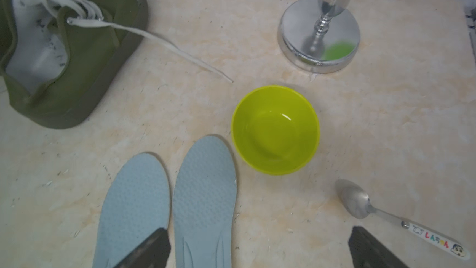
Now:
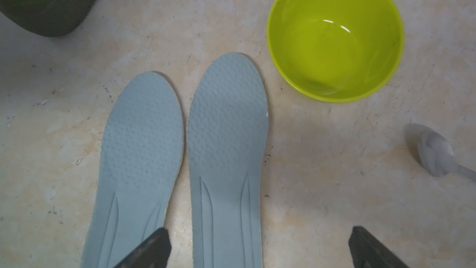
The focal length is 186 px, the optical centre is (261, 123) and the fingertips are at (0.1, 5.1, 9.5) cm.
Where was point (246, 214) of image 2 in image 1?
[220, 265]
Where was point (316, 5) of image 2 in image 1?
[266, 104]
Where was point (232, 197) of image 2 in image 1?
[209, 251]
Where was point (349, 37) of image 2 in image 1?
[290, 122]
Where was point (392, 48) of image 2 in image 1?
[314, 134]
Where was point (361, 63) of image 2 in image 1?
[299, 141]
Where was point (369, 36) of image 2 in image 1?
[302, 124]
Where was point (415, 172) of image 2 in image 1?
[346, 217]
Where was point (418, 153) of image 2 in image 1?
[345, 202]
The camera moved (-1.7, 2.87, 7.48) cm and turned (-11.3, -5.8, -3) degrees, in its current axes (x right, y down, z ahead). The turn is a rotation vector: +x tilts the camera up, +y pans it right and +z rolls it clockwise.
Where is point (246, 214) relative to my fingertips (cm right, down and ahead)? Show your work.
Same point in image 1: (220, 265)
Lens distortion: small
Corrected for the turn = (220, 265) rotated by (11.3, 5.8, 3) degrees = (237, 211)
Shift in x = 237 − 246 = -9 px, too small to triangulate
Estimated depth ≈ 18.0 cm
Right of the camera ≈ -1.5 cm
Down from the camera ≈ 8.2 cm
Offset = (right, down, depth) − fingertips = (-1.5, 8.2, 18.0) − (0.1, 5.1, 9.5) = (-1.6, 3.1, 8.5) cm
If I closed now, would that point be between the fingertips? no
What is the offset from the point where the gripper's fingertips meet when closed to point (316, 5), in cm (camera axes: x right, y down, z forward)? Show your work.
Same point in image 1: (266, 104)
Lens distortion: small, but non-square pixels can throw off triangulation
Estimated depth ≈ 18.4 cm
Right of the camera ≈ 5.4 cm
Down from the camera ≈ -10.9 cm
Offset = (right, down, depth) − fingertips = (5.4, -10.9, 18.4) − (0.1, 5.1, 9.5) = (5.3, -16.0, 8.9) cm
If I closed now, would that point be between the fingertips? no
